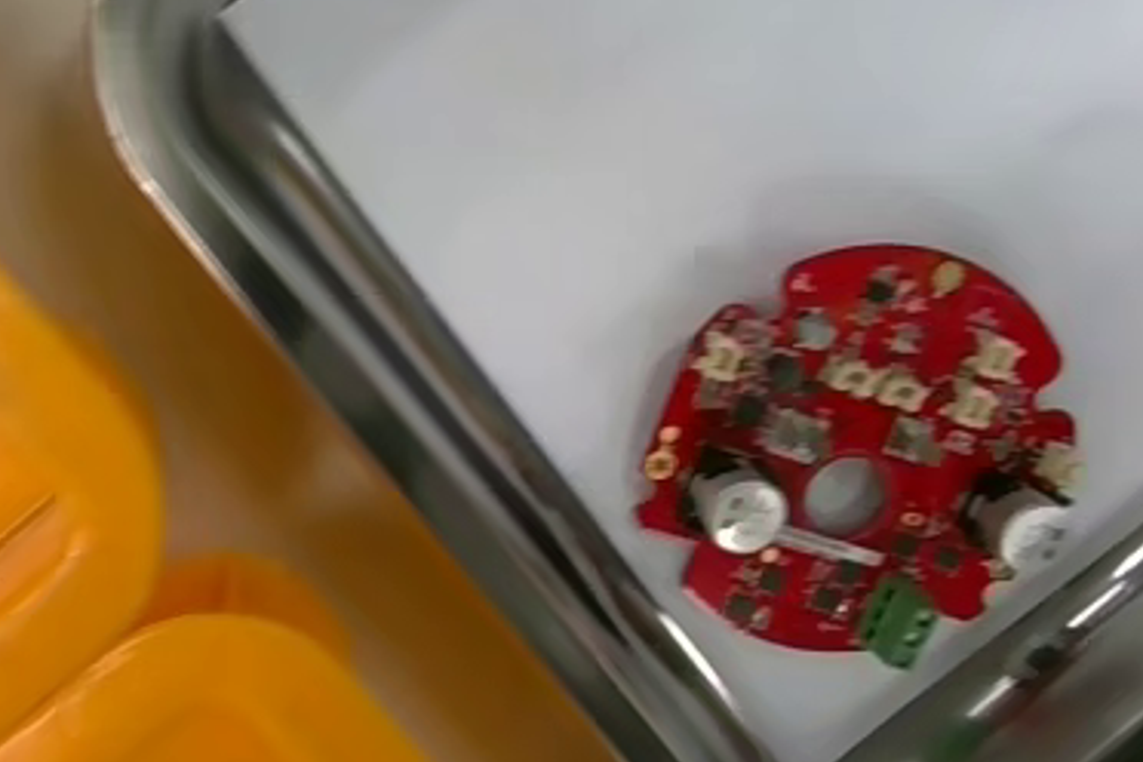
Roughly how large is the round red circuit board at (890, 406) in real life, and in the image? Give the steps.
Real size ~ 8.9 cm
Edge pixels: (731, 619), (989, 275)
Size in pixels = sqrt((989 - 731)**2 + (619 - 275)**2) = 430 px
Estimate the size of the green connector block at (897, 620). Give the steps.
Real size ~ 1.7 cm
Edge pixels: (878, 655), (918, 585)
Size in pixels = sqrt((918 - 878)**2 + (655 - 585)**2) = 81 px
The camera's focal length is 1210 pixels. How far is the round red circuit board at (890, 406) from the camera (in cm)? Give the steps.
Distance = focal length * real size / size in pixels = 1210 * 8.9 / 430 = 25.0 cm
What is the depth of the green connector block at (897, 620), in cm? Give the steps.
Distance = focal length * real size / size in pixels = 1210 * 1.7 / 81 = 25.4 cm
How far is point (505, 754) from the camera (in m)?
0.27
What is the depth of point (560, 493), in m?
0.26
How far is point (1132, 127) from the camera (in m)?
0.26
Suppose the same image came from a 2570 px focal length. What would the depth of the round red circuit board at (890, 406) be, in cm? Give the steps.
Distance = focal length * real size / size in pixels = 2570 * 8.9 / 430 = 53.2 cm
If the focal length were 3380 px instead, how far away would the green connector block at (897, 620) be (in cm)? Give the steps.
Distance = focal length * real size / size in pixels = 3380 * 1.7 / 81 = 70.9 cm
